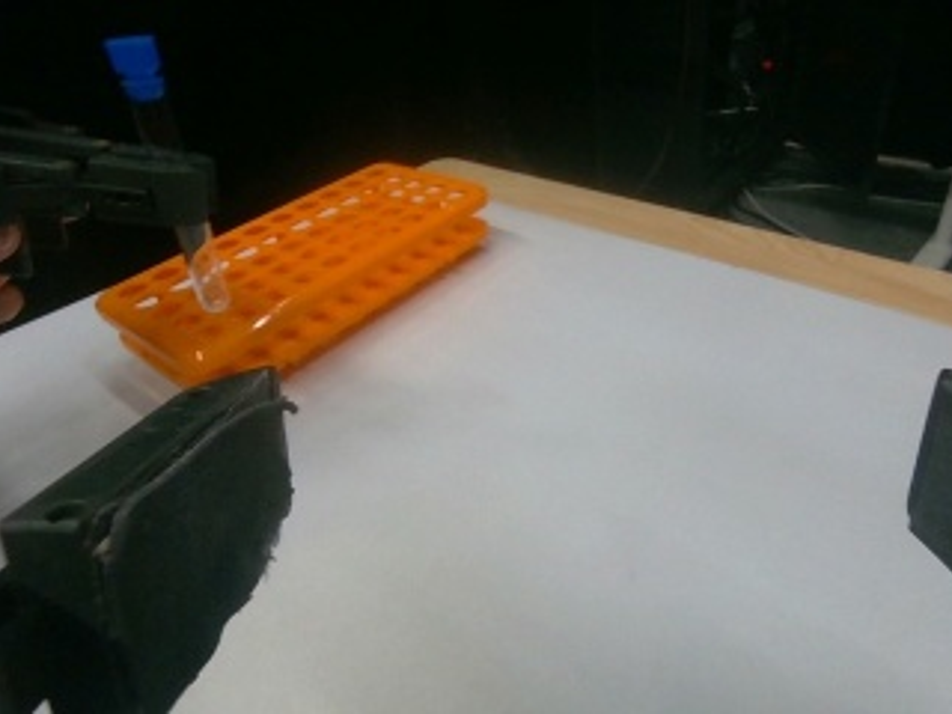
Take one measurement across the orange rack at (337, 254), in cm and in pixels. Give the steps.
Actual span ≈ 24.4 cm
Edges: (144, 356), (485, 194)
Span in pixels = √((485 − 144)² + (356 − 194)²) = 378 px
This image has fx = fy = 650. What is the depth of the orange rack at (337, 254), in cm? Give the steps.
Distance = focal length × actual span ÷ span in pixels = 650 × 24.4 ÷ 378 = 42.0 cm
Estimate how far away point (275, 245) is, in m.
0.430
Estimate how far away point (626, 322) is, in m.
0.403
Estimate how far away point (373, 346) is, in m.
0.410
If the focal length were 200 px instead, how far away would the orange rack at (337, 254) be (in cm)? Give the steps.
Distance = focal length × actual span ÷ span in pixels = 200 × 24.4 ÷ 378 = 12.9 cm
